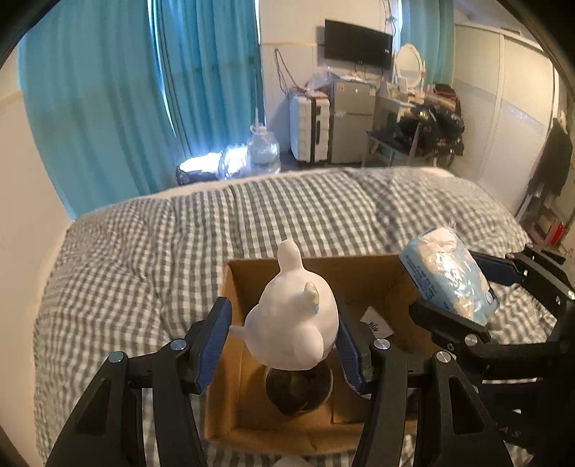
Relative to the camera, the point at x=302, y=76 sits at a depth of 63 inches.
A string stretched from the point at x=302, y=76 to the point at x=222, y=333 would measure 88 inches.
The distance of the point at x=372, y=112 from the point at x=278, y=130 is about 37 inches.
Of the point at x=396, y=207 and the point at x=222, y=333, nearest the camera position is the point at x=222, y=333.
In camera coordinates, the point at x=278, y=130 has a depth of 79 inches.
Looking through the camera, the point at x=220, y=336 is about 4 inches away.
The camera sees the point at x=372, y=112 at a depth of 63 inches.
